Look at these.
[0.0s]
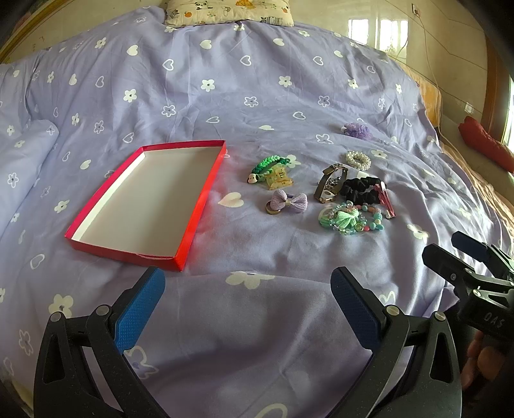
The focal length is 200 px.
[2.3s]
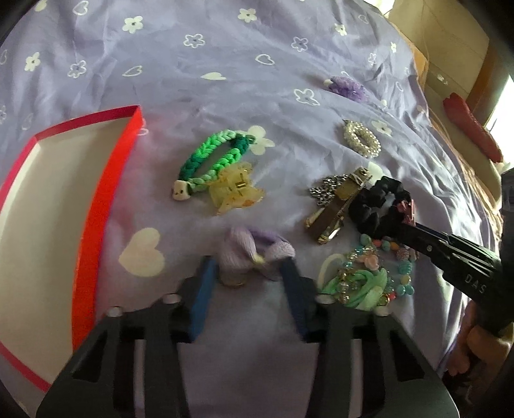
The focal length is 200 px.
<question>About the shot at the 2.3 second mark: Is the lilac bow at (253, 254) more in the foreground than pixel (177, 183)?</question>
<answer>yes</answer>
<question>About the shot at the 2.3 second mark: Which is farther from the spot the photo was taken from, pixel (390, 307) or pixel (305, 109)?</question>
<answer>Pixel (305, 109) is further.</answer>
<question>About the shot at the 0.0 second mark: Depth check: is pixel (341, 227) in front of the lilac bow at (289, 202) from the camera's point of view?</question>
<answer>yes</answer>
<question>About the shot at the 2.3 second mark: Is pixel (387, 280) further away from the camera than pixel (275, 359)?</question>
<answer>yes</answer>
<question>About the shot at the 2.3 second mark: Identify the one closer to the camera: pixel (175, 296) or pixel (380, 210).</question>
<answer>It looks like pixel (175, 296) is nearer.</answer>
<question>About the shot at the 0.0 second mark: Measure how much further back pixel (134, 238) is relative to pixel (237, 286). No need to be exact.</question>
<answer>Around 3 in deeper.</answer>
